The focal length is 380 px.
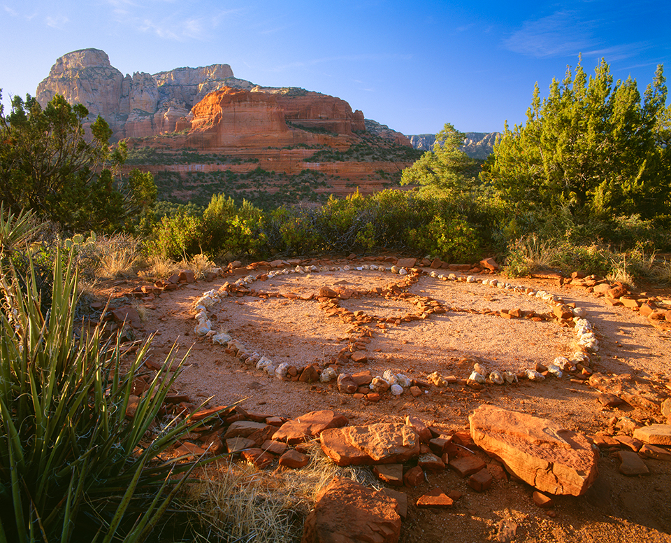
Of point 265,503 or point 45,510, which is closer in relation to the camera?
point 45,510

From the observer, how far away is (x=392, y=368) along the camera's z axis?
4.09 meters

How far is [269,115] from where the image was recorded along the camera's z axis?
75250 millimetres

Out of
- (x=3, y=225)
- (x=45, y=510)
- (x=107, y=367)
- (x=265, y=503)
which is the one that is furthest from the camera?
(x=3, y=225)

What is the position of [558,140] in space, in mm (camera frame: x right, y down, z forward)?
(5466, -3208, 9180)

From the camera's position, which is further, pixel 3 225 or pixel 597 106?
pixel 597 106

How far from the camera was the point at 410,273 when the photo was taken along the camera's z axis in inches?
311

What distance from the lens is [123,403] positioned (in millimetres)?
1724

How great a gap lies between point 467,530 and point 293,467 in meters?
1.07

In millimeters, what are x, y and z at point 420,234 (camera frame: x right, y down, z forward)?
(2112, -913, 9328)

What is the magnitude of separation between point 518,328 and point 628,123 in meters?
7.12

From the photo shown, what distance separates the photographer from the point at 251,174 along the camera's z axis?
56031 mm

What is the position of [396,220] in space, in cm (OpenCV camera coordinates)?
(166, -138, 1018)

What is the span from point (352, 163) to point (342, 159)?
3.31 m

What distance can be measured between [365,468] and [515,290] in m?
5.38

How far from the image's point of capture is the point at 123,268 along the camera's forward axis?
772cm

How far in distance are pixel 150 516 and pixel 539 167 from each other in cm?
1081

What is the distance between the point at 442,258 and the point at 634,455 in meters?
6.48

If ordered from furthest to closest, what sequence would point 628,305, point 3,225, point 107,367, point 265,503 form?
1. point 628,305
2. point 3,225
3. point 107,367
4. point 265,503

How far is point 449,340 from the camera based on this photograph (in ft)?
15.7

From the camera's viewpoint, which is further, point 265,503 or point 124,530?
point 265,503

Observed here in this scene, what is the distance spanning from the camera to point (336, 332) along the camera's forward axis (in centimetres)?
507

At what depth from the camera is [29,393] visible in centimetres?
163
